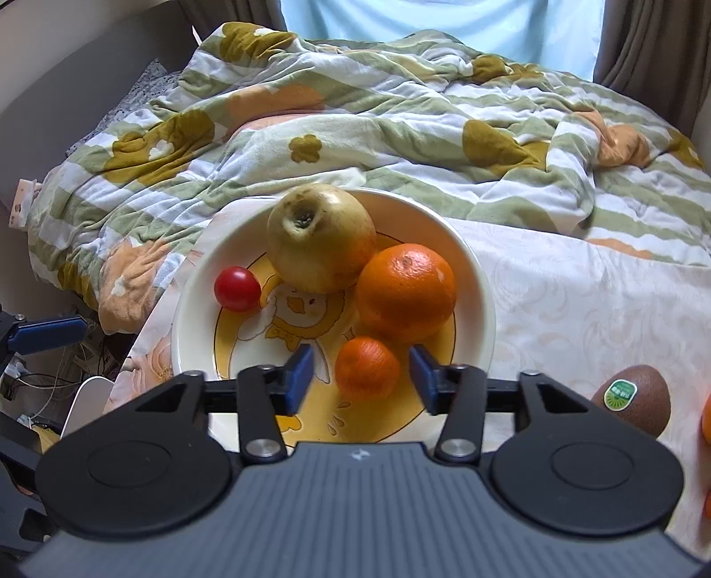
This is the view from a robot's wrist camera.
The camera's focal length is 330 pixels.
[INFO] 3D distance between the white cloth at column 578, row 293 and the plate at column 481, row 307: 9 cm
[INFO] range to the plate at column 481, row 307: 17 cm
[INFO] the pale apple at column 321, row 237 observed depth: 18 cm
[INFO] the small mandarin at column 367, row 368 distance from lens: 16 cm
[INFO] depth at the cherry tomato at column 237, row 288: 20 cm
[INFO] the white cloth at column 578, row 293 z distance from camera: 20 cm
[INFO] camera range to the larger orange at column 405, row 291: 17 cm
